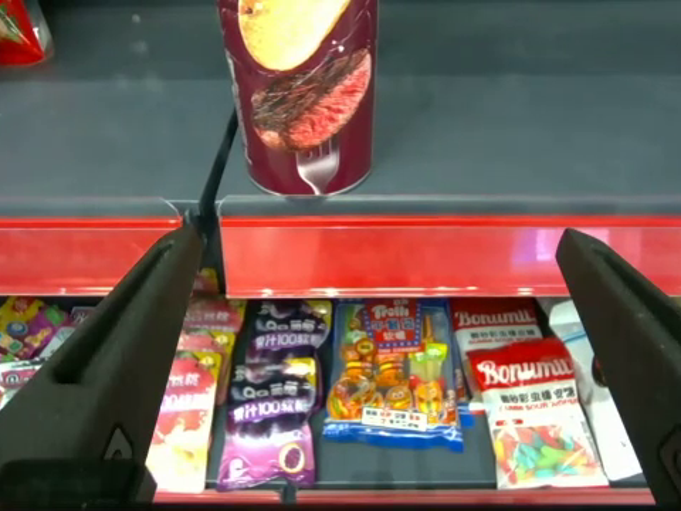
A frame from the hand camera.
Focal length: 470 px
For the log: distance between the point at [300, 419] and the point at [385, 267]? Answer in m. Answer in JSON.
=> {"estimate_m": 0.392}
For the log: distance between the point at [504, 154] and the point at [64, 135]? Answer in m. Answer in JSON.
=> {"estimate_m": 0.255}
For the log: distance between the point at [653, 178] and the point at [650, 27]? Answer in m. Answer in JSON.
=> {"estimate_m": 0.228}
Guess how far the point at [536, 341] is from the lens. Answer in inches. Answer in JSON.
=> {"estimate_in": 24.1}
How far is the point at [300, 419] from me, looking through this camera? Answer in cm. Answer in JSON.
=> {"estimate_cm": 56.6}
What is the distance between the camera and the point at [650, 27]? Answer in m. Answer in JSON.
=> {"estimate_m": 0.383}
